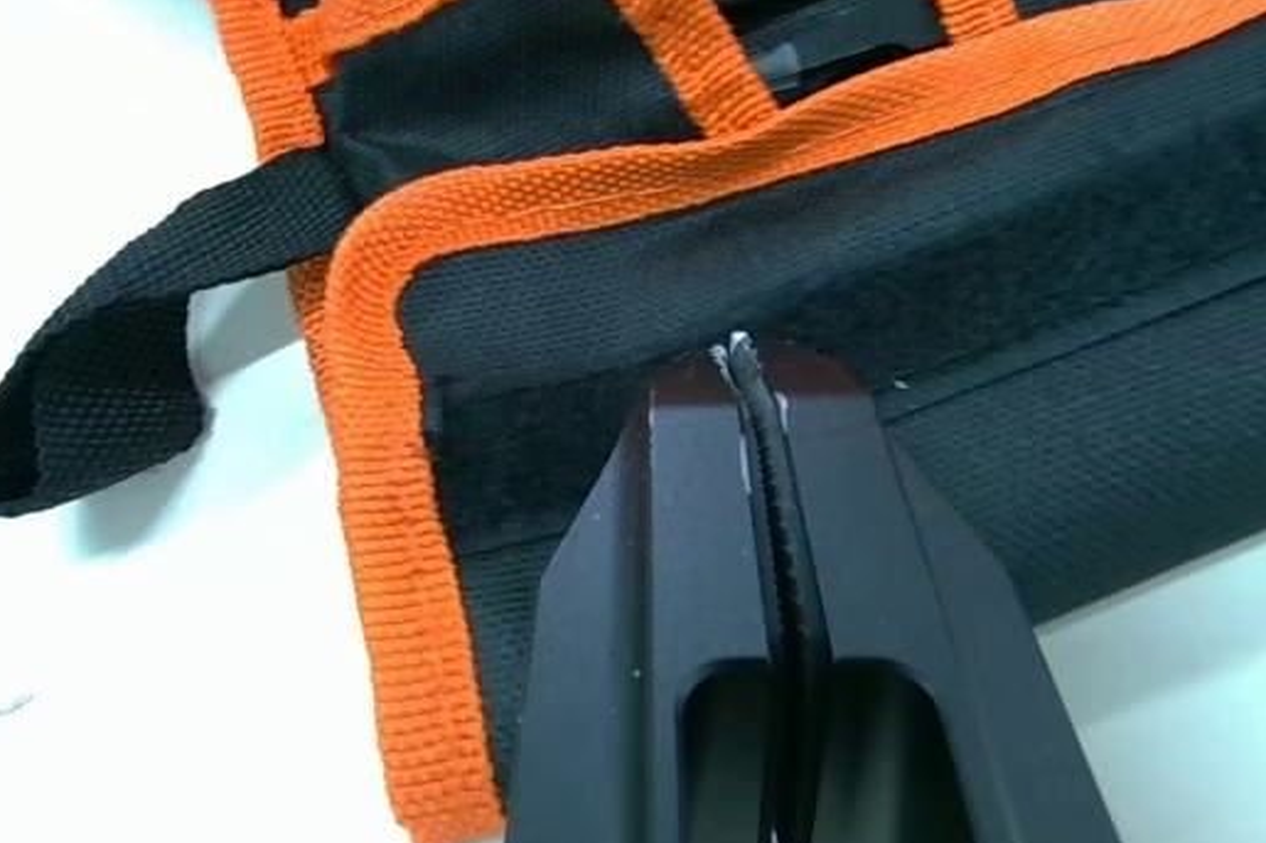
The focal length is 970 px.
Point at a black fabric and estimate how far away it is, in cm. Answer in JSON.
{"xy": [527, 70], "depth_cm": 12.3}
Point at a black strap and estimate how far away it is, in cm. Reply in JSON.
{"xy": [94, 406], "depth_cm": 11.0}
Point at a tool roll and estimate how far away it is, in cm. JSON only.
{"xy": [1100, 217], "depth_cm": 10.8}
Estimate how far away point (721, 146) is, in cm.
11.7
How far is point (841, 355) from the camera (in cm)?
10.4
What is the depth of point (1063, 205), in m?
0.109
